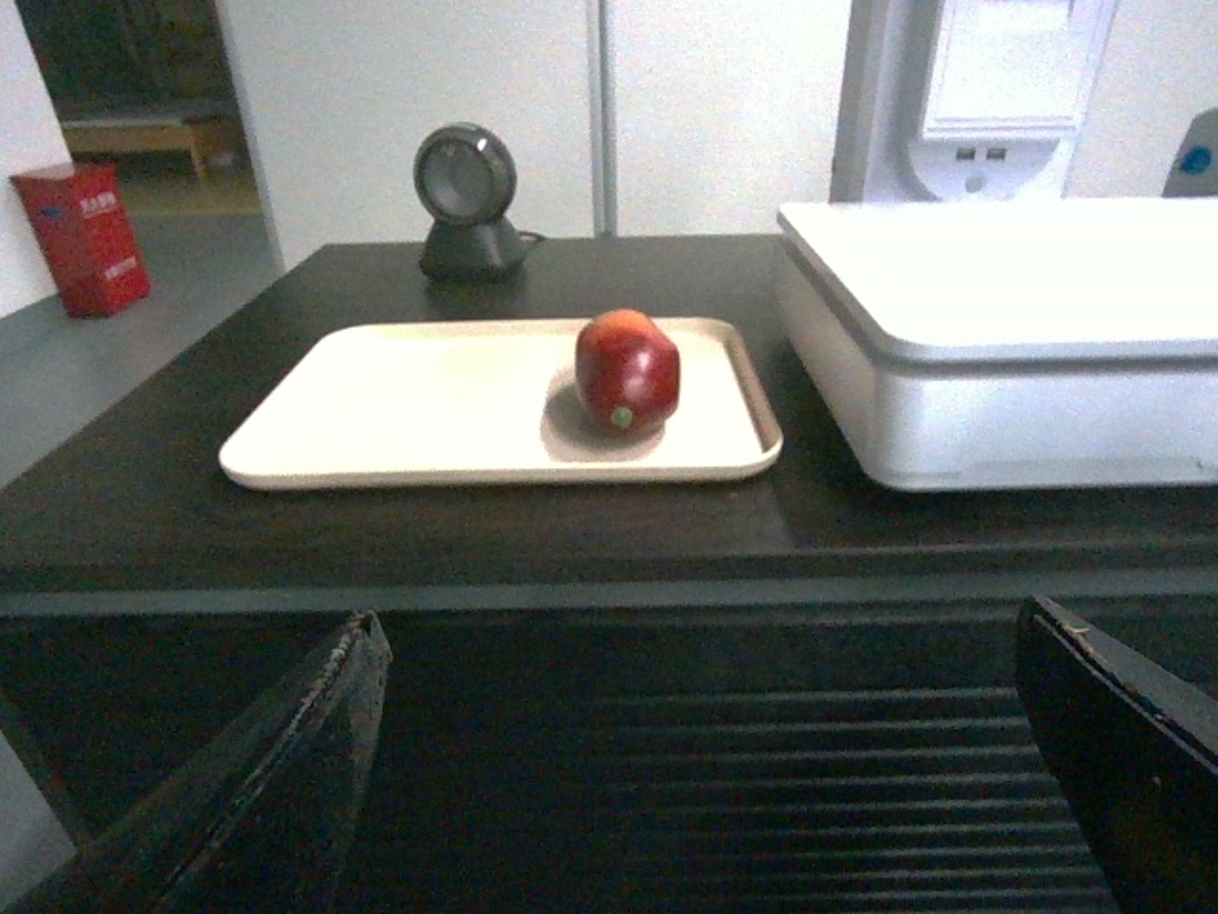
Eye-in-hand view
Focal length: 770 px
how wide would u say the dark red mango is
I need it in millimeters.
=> 57 millimeters
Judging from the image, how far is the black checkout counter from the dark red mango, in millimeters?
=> 186 millimeters
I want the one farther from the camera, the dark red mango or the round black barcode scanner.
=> the round black barcode scanner
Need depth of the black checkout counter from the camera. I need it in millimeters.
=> 373 millimeters
